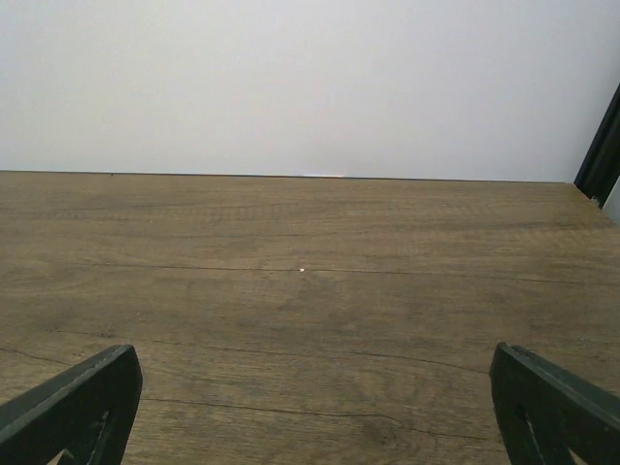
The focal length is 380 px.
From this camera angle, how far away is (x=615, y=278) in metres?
0.306

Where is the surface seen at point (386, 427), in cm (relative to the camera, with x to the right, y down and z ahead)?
(4.2, 10.7, 20.7)

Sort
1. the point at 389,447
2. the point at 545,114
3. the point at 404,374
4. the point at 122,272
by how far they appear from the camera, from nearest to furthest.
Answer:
the point at 389,447
the point at 404,374
the point at 122,272
the point at 545,114

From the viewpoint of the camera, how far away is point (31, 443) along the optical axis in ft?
0.198

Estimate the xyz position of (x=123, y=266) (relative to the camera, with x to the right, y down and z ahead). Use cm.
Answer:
(-15.9, 2.9, 32.1)

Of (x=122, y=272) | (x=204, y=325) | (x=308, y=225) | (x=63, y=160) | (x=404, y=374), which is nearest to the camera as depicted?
(x=404, y=374)

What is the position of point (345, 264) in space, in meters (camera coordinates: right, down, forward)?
(0.030, 0.027, 0.323)

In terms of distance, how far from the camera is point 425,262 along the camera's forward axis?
32.4 cm

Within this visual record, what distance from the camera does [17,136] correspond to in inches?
19.08

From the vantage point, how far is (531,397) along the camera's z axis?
0.255ft

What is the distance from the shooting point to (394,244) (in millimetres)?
346

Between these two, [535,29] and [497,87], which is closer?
[535,29]

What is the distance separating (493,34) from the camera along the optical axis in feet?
1.280

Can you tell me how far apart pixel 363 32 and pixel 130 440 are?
0.406 meters

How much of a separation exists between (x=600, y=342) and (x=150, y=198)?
42.1 centimetres

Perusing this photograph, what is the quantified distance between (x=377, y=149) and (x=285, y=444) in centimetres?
36.1

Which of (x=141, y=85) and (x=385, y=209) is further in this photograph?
(x=141, y=85)

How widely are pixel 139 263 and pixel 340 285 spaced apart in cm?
17.3

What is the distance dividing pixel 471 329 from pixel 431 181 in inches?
9.00

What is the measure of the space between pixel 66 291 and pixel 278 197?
0.710 ft

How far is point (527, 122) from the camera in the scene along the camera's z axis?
44.3 centimetres

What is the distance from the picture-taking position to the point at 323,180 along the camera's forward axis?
45.0cm

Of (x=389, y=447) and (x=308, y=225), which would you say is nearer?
(x=389, y=447)
